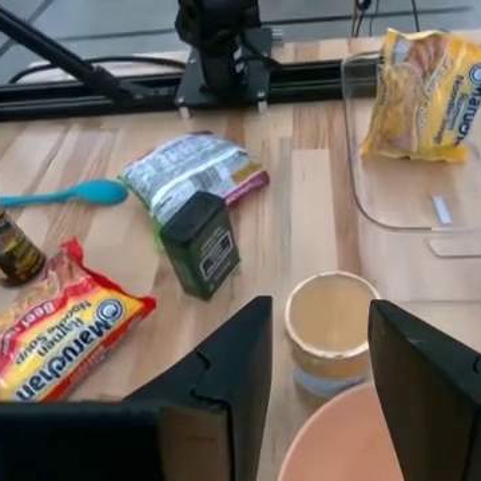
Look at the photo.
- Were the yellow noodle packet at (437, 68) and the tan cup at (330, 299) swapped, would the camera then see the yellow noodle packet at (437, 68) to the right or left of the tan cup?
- Left.
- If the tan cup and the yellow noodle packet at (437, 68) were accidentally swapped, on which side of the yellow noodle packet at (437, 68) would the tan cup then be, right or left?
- Right.
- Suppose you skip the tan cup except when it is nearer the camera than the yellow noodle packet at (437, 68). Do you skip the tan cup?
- No.
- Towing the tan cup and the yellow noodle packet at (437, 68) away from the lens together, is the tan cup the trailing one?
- Yes.
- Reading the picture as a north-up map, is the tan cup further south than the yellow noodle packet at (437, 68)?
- Yes.
